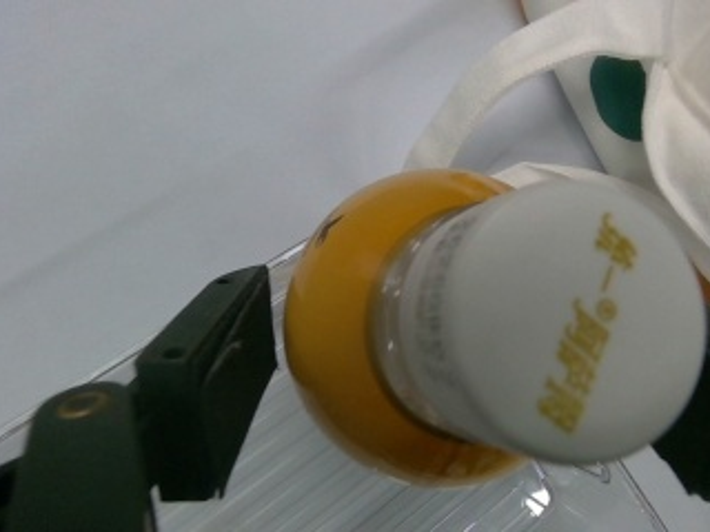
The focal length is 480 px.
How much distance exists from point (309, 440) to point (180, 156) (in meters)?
0.14

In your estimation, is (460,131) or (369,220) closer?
(369,220)

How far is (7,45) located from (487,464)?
9.83 inches

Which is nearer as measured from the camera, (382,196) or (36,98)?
(382,196)

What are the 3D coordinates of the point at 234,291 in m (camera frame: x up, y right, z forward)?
(-0.005, -0.022, 0.088)

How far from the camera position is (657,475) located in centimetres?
23.2

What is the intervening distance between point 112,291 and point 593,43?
0.684 feet

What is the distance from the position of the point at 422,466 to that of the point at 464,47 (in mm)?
222

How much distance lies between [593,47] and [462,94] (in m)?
0.05

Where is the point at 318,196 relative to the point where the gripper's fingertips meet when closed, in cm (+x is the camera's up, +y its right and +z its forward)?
(4.0, -3.4, 11.1)

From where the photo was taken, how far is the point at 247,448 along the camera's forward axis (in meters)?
0.21

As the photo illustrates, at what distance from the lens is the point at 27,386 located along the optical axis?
0.20 meters

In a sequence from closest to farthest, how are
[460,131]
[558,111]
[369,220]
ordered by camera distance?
1. [369,220]
2. [460,131]
3. [558,111]

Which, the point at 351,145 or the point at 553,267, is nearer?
the point at 553,267

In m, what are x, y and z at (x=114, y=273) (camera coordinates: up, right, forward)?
(-0.003, -0.101, 0.209)

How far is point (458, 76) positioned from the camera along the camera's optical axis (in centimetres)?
23.8

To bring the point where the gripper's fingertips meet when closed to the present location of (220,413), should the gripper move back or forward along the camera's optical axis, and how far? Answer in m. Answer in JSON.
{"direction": "back", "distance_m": 0.038}

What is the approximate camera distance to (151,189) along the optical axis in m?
0.21

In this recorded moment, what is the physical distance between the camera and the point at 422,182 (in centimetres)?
8.5

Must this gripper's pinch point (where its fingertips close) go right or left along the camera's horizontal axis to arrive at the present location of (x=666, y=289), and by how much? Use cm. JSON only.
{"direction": "right", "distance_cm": 1.8}

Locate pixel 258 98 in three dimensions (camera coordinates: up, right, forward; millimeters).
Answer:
(77, -44, 225)

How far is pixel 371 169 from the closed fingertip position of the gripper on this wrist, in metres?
0.13

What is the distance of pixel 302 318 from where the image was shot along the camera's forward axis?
0.08 m

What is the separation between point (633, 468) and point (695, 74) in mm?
184

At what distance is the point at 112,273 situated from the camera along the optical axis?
0.685ft

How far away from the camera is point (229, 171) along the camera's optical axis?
8.64 inches

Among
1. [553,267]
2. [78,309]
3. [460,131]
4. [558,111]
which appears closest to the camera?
[553,267]
